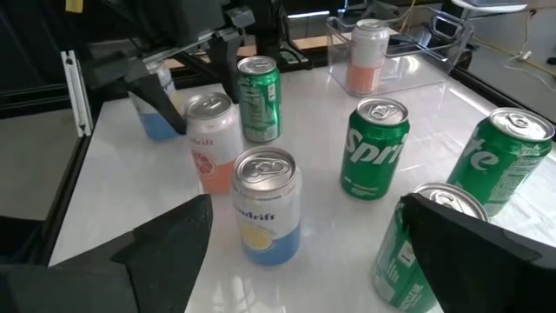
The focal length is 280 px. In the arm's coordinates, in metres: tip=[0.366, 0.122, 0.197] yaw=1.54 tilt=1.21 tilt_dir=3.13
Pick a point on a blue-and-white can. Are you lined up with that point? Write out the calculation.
Blue-and-white can: pixel (264, 204)
Spot straight below the gripper: below the picture
Gap right in the picture: about -0.031 m
Gap up in the picture: about 0.077 m
Picture right, in the arm's axes = (cos(yaw), sin(yaw)) = (cos(1.54), sin(1.54)) = (0.031, 1.000)
Picture up, in the arm's axes = (-sin(yaw), cos(yaw)) = (-1.000, 0.031)
Move = gap right * picture right + gap up * picture up = -0.031 * (0.031, 1.000) + 0.077 * (-1.000, 0.031) = (-0.078, -0.029) m
New position = tip + move = (0.366, 0.122) + (-0.078, -0.029) = (0.288, 0.093) m
Length of the move = sqrt((-0.078)^2 + (-0.029)^2) = 0.083 m
Lined up (within 0.02 m)? 0.083 >= 0.02, so no
